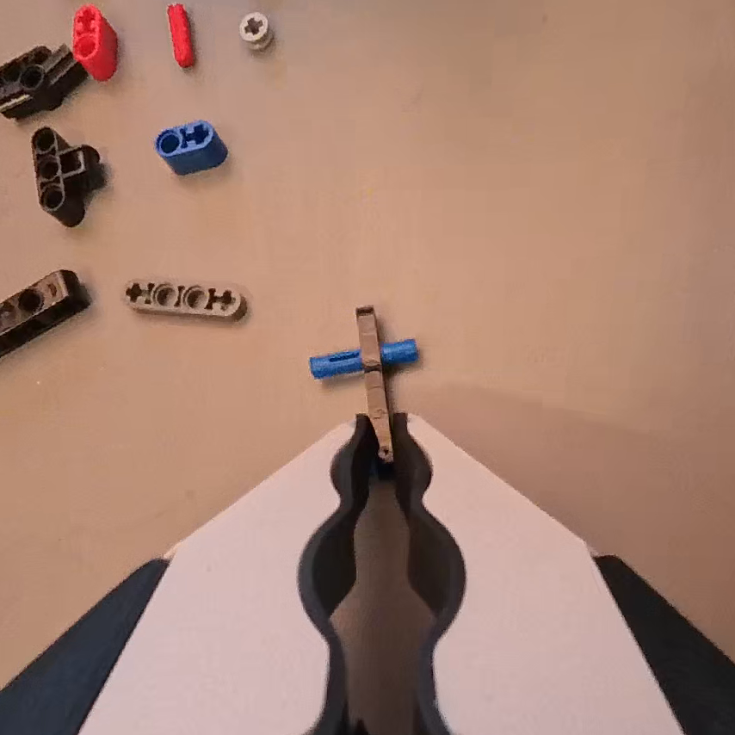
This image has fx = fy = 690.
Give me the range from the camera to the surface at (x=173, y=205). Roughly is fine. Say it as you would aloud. Seven inches
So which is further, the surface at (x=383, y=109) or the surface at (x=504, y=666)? The surface at (x=383, y=109)
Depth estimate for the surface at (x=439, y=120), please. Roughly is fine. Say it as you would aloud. Seven inches
